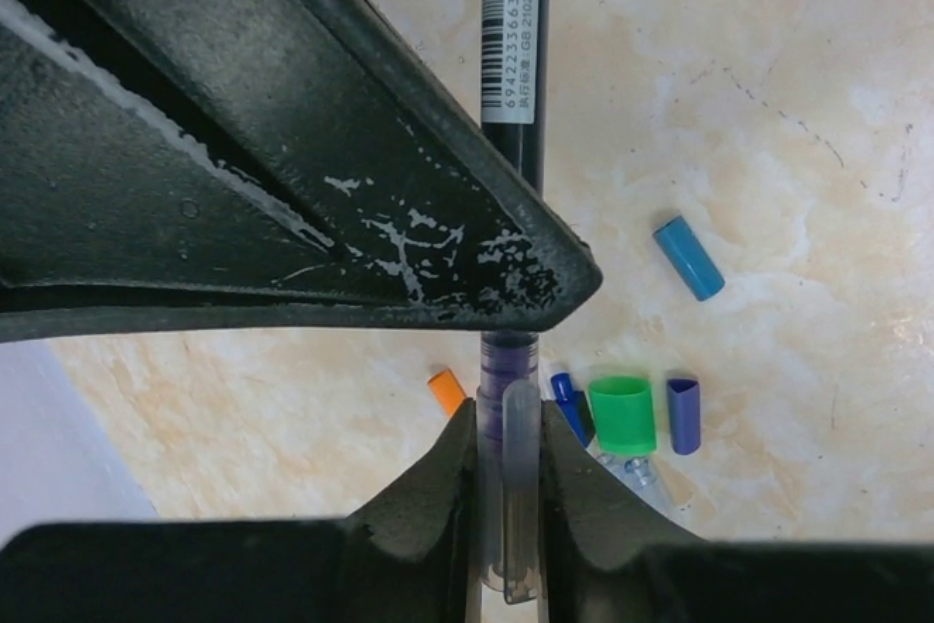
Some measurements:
> Could you tell me whether the green cap seen at x=619, y=393 would fit into a gap 2.3 inches wide?
yes
> Which one is more distant from the lens: the blue cap seen at x=682, y=247 or the green cap seen at x=619, y=393?
the green cap
